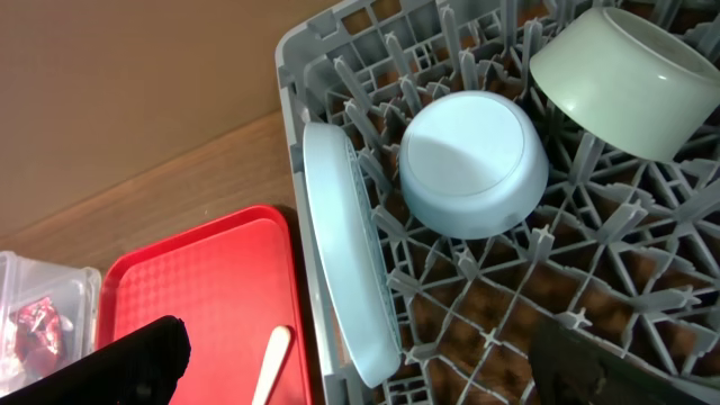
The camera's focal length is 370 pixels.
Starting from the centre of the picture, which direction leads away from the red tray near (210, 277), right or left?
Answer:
right
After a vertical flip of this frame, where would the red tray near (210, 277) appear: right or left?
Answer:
left
